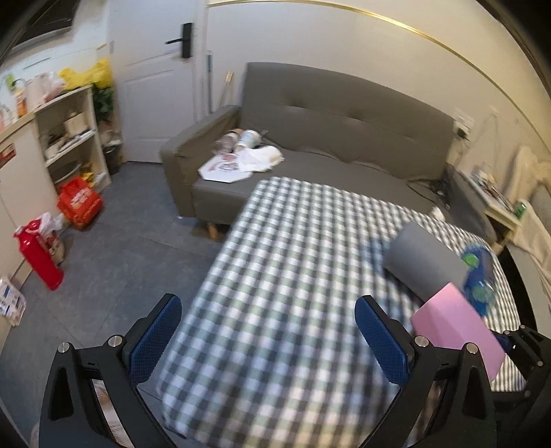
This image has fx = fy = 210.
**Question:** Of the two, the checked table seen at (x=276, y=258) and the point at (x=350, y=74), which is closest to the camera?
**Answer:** the checked table seen at (x=276, y=258)

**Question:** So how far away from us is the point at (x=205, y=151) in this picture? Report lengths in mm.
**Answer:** 810 mm

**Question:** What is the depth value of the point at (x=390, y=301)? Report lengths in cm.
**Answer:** 20.6 cm

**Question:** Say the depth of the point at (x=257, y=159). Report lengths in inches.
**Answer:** 31.3 in

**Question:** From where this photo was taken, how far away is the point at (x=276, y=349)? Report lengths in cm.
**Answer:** 16.6 cm

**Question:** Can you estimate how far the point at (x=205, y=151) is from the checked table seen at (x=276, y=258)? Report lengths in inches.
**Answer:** 28.9 in

